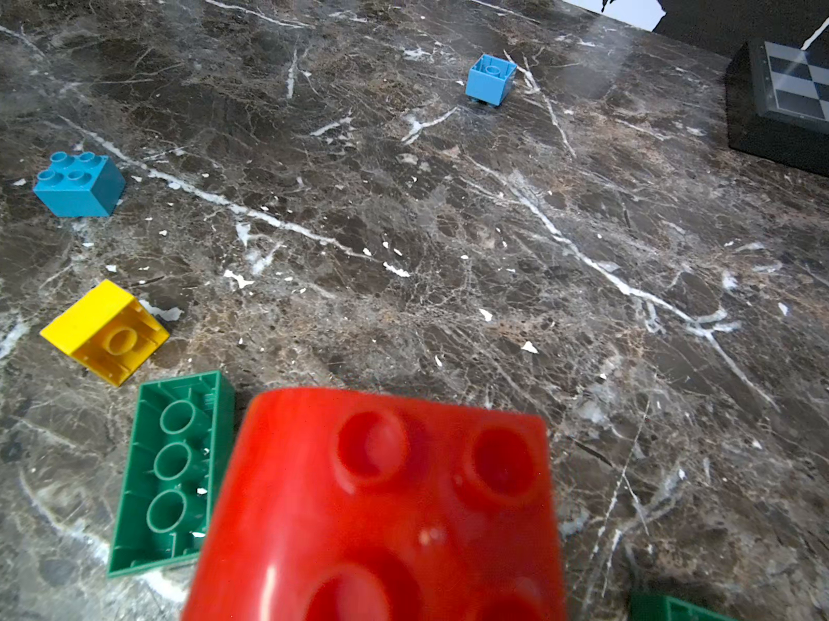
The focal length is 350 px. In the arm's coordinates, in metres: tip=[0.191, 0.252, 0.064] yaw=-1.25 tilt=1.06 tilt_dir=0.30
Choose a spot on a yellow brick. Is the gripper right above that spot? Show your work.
Yellow brick: pixel (108, 333)
Where the gripper would land: (392, 536)
Gap right in the image: about -0.126 m
Gap up in the image: about 0.068 m
Image right, in the arm's axes = (cos(yaw), sin(yaw)) = (cos(-1.25), sin(-1.25)) = (0.315, -0.949)
Image up, in the arm's axes = (-sin(yaw), cos(yaw)) = (0.949, 0.315)
Move = gap right * image right + gap up * image up = -0.126 * (0.315, -0.949) + 0.068 * (0.949, 0.315) = (0.025, 0.141) m
New position = tip + move = (0.191, 0.252) + (0.025, 0.141) = (0.216, 0.393) m
Distance to move = sqrt(0.025^2 + 0.141^2) = 0.143 m
Lined up (within 0.02 m)? 0.143 >= 0.02, so no
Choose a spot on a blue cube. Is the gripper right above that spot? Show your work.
Blue cube: pixel (80, 186)
Where the gripper would land: (392, 536)
Gap right in the image: about -0.187 m
Gap up in the image: about 0.163 m
Image right, in the arm's axes = (cos(yaw), sin(yaw)) = (cos(-1.25), sin(-1.25)) = (0.315, -0.949)
Image up, in the arm's axes = (-sin(yaw), cos(yaw)) = (0.949, 0.315)
Move = gap right * image right + gap up * image up = -0.187 * (0.315, -0.949) + 0.163 * (0.949, 0.315) = (0.096, 0.229) m
New position = tip + move = (0.191, 0.252) + (0.096, 0.229) = (0.287, 0.481) m
Distance to move = sqrt(0.096^2 + 0.229^2) = 0.248 m
Lined up (within 0.02 m)? 0.248 >= 0.02, so no
